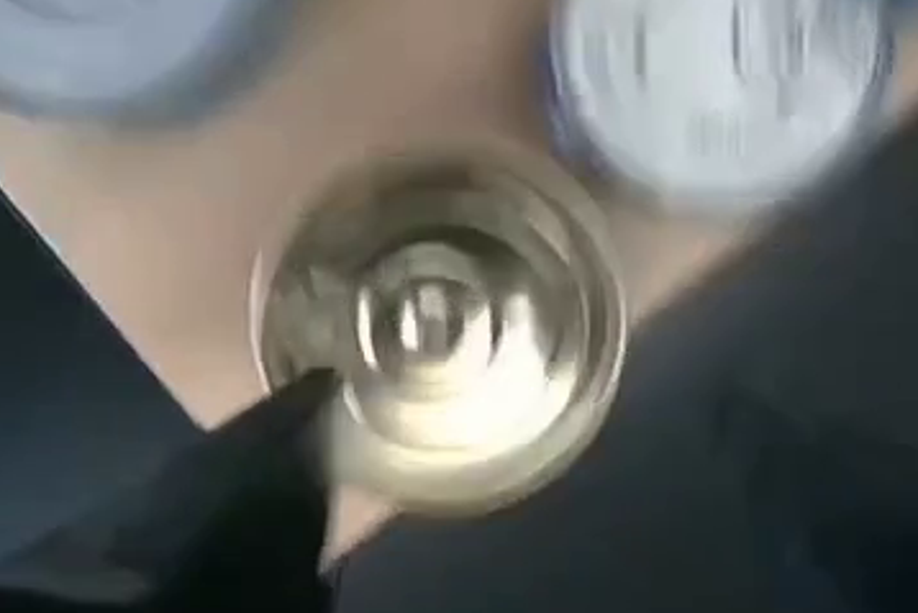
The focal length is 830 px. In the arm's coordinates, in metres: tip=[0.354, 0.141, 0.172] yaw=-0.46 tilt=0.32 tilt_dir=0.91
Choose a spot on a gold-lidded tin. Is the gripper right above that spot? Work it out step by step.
Gold-lidded tin: at (444, 324)
Where the gripper would land: (476, 330)
Error right in the image ≈ -0.008 m
Error up in the image ≈ 0.002 m
Image right, in the arm's axes = (cos(yaw), sin(yaw)) = (cos(-0.46), sin(-0.46)) = (0.896, -0.444)
Image up, in the arm's axes = (-sin(yaw), cos(yaw)) = (0.444, 0.896)
Move = error right * image right + error up * image up = -0.008 * (0.896, -0.444) + 0.002 * (0.444, 0.896) = (-0.006, 0.005) m
Target = tip + move = (0.354, 0.141) + (-0.006, 0.005) = (0.348, 0.146) m
Distance to move = sqrt((-0.006)^2 + 0.005^2) = 0.008 m
Lined up (within 0.02 m)? 0.008 < 0.02, so yes
